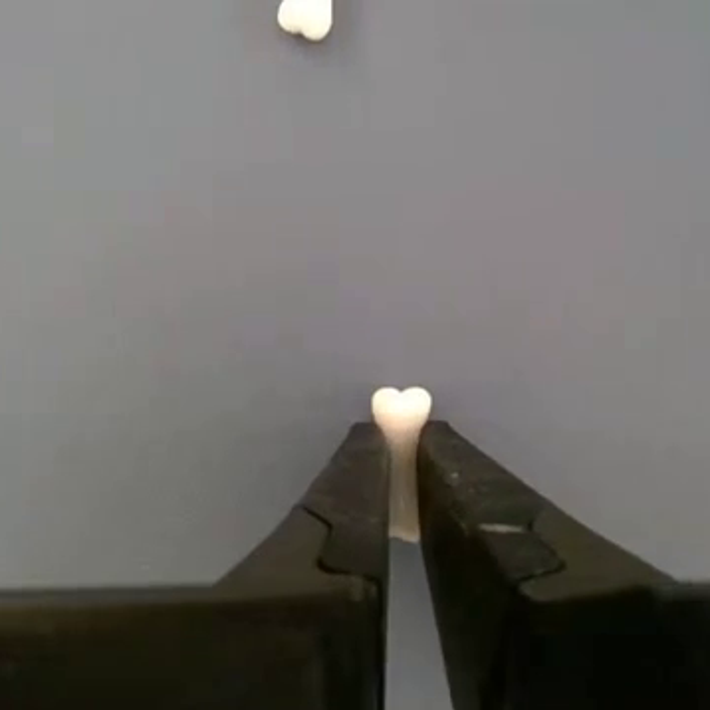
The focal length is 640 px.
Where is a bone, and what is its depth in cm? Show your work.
Location: (403, 407)
Edges: (401, 391), (401, 538)
Size in pixels = 538 - 391 = 147 px
Actual size ~ 2.4 cm
Depth = focal length * actual size / size in pixels = 640 * 2.4 / 147 = 10.4 cm
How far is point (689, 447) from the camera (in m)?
0.105
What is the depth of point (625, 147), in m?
0.107
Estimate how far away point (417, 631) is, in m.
0.102
